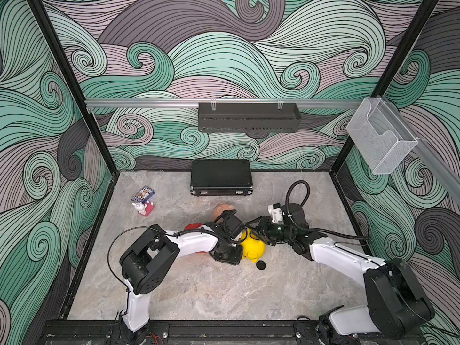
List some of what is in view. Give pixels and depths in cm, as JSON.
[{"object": "black case", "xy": [214, 177], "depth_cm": 116.4}, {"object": "card box", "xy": [146, 192], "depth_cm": 112.2}, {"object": "clear plastic holder", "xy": [377, 135], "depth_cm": 81.7}]
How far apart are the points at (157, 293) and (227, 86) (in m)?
0.834
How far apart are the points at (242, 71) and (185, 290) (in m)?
0.847
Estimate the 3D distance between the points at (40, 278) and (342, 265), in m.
0.897
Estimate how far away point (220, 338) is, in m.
0.759
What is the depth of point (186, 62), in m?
0.868
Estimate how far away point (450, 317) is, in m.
0.670
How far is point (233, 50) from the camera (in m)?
0.832
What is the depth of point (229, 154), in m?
1.217
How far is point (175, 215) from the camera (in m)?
1.059
